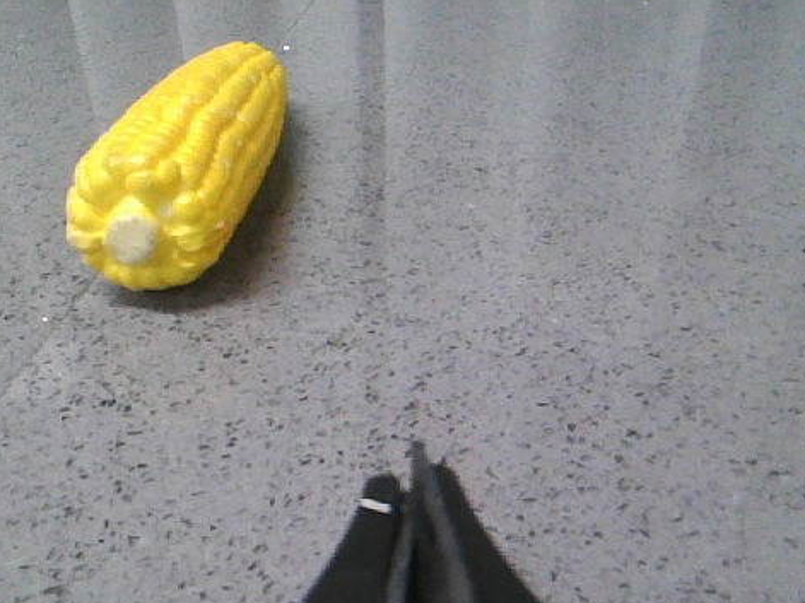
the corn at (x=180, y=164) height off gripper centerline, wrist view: Up: 2.4 centimetres
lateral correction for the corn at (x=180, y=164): Left: 6.7 centimetres
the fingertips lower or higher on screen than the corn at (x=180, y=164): Lower
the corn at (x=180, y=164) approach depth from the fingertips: 14.2 centimetres
